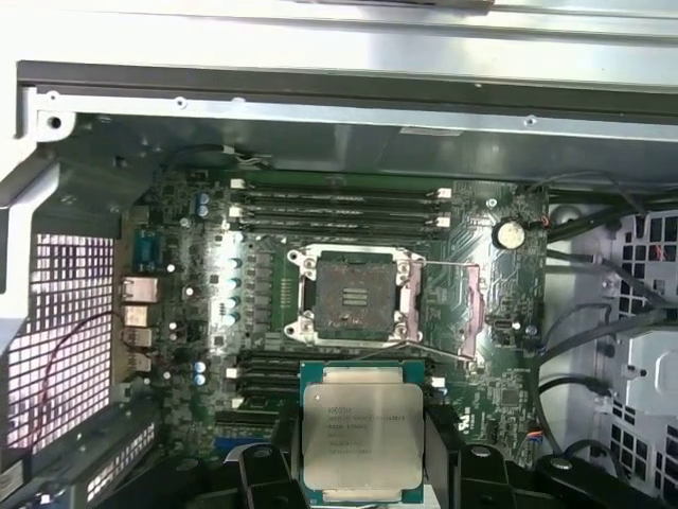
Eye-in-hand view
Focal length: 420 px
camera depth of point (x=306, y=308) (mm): 315
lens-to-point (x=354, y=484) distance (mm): 149
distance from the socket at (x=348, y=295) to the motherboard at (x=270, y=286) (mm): 58
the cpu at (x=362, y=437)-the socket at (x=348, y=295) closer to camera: cpu
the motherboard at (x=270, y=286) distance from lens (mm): 314
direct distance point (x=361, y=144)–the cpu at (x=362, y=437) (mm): 155
